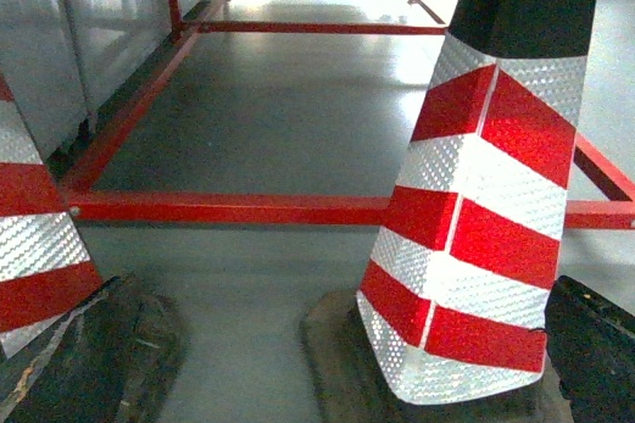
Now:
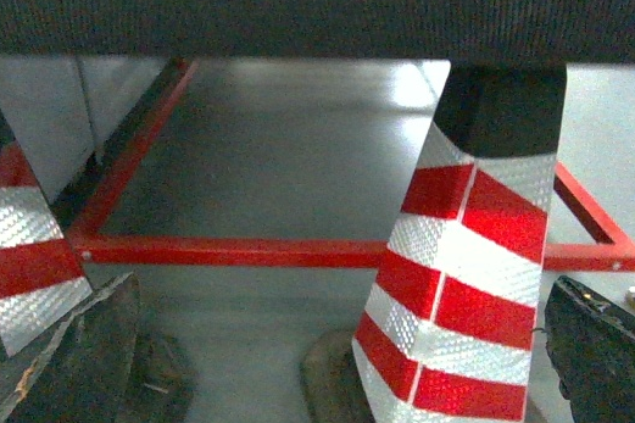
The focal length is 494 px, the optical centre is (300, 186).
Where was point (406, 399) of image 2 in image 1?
[417, 344]
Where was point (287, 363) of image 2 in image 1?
[287, 323]
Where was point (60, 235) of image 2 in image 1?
[39, 162]
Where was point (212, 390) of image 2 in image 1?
[207, 349]
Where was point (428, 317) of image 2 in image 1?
[442, 248]
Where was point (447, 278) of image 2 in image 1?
[465, 201]
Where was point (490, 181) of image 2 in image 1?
[514, 85]
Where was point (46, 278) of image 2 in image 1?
[23, 204]
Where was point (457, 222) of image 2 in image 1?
[476, 135]
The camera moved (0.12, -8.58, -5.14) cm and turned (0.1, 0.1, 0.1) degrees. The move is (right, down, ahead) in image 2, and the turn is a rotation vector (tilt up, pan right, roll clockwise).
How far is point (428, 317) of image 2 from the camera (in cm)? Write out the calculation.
Same point in image 1: (442, 248)
Lens distortion: small
Corrected for the turn = (442, 248) rotated by (-0.1, -0.1, -0.1) degrees = (441, 249)
Shift in y = 249 − 317 = -68 px
Pixels from centre = 249 − 186 = 63 px
Depth = (focal length × move down − pixels from centre × move ahead) ÷ shift = (494 × (-8.58) − 63 × (-5.14)) ÷ (-68) = (-4238.52 − (-323.82)) ÷ (-68) = -3914.7 ÷ (-68) = 57.6 cm
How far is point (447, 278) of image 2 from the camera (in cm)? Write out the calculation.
Same point in image 1: (465, 201)
Lens distortion: small
Corrected for the turn = (465, 201) rotated by (-0.1, -0.1, -0.1) degrees = (464, 202)
Shift in y = 202 − 278 = -76 px
Pixels from centre = 202 − 186 = 16 px
Depth = (focal length × move down − pixels from centre × move ahead) ÷ shift = (494 × (-8.58) − 16 × (-5.14)) ÷ (-76) = (-4238.52 − (-82.24)) ÷ (-76) = -4156.28 ÷ (-76) = 54.7 cm
